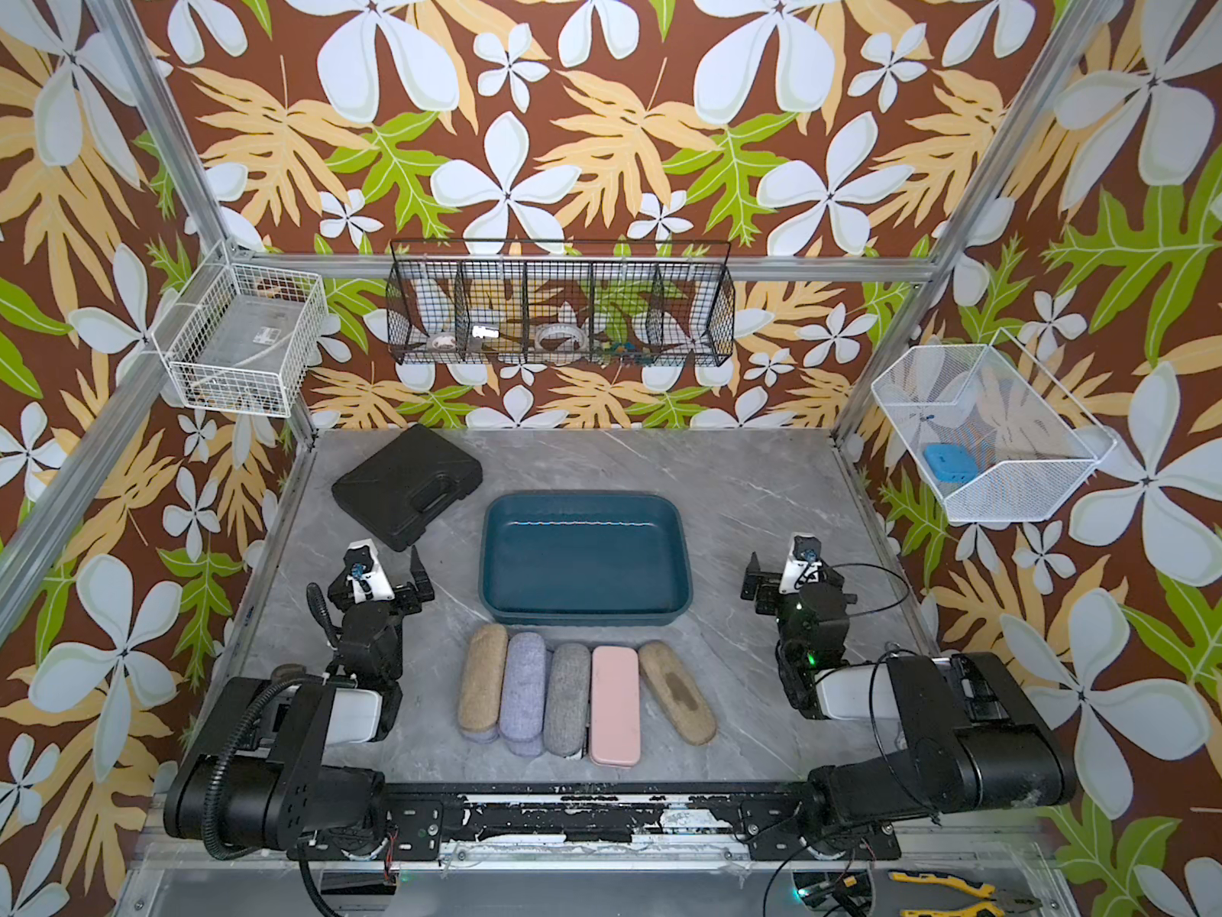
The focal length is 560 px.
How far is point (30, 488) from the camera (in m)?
0.587
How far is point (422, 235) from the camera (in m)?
0.926
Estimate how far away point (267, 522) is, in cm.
112.0
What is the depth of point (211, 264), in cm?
90.2
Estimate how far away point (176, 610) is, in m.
0.829
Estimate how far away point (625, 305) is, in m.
0.989
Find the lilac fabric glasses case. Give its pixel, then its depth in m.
(522, 704), 0.798 m
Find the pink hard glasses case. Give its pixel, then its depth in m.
(615, 669), 0.835 m
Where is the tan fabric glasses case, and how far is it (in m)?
(485, 662), 0.838 m
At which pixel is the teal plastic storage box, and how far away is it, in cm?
(604, 555), 103.3 cm
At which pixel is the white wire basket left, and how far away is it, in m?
(239, 337), 0.866 m
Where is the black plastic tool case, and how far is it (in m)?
(392, 493), 1.058 m
